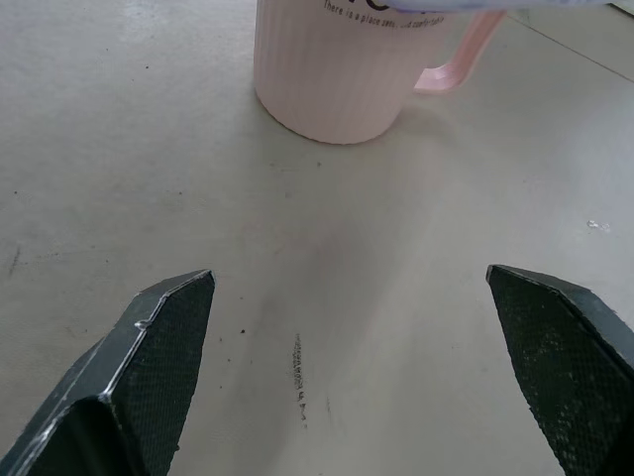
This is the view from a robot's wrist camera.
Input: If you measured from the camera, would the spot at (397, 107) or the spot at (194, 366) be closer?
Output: The spot at (194, 366)
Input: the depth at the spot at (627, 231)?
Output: 18.8 cm
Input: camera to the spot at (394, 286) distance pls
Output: 14.9 cm
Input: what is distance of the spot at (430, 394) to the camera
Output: 13.1 cm
